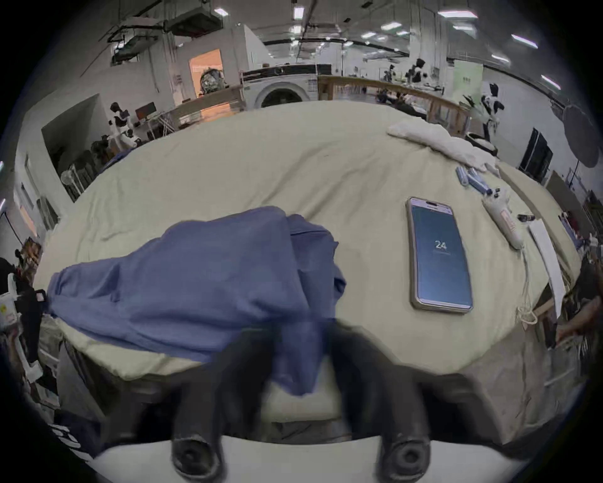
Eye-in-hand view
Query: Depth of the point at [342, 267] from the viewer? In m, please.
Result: 0.169
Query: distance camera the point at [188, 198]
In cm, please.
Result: 26.8
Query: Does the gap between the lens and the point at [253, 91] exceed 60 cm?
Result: Yes.
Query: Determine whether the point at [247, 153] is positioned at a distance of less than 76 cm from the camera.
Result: Yes.
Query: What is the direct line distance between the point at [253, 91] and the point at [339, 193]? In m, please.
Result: 1.467
